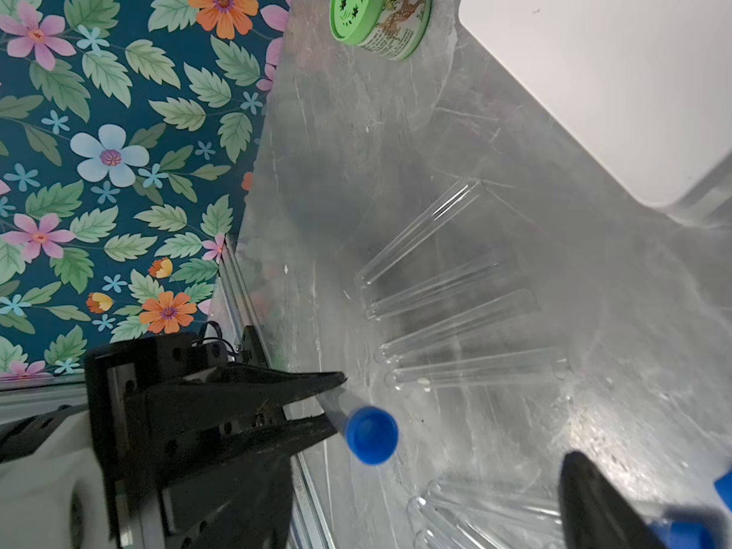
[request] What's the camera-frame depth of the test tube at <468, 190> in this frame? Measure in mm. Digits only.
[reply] 259
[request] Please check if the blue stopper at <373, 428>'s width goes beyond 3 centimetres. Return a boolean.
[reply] false
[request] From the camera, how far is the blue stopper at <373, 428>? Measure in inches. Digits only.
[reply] 5.2
